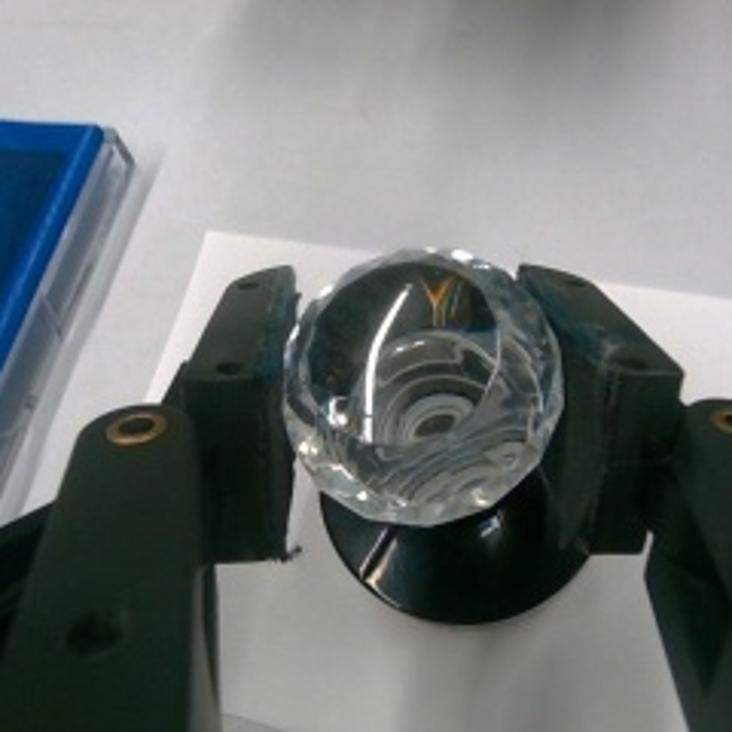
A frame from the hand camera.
### How wide is the faceted crystal ball, so I know how far to open the claw?
A. 0.035 m
B. 0.018 m
A

